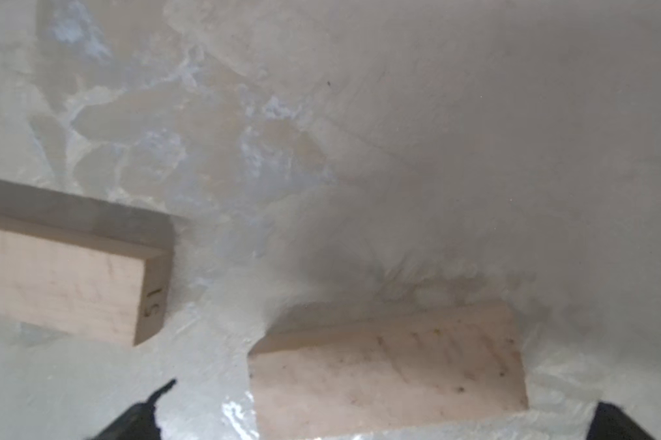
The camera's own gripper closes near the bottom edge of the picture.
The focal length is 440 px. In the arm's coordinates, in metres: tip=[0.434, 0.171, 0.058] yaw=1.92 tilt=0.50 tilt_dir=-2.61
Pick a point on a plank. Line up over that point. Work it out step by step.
Plank: at (426, 368)
Where the gripper would land: (378, 385)
Offset right in the image ≈ 0.013 m
Offset up in the image ≈ 0.004 m
Image right, in the arm's axes = (cos(yaw), sin(yaw)) = (cos(1.92), sin(1.92)) = (-0.342, 0.940)
Image up, in the arm's axes = (-sin(yaw), cos(yaw)) = (-0.940, -0.342)
Move = offset right × image right + offset up × image up = 0.013 × (-0.342, 0.940) + 0.004 × (-0.940, -0.342) = (-0.008, 0.011) m
Goal = tip + move = (0.434, 0.171) + (-0.008, 0.011) = (0.426, 0.182) m
Length of the move = √((-0.008)² + 0.011²) = 0.014 m
Lined up before the move (within 0.02 m)? 0.014 < 0.02, so yes
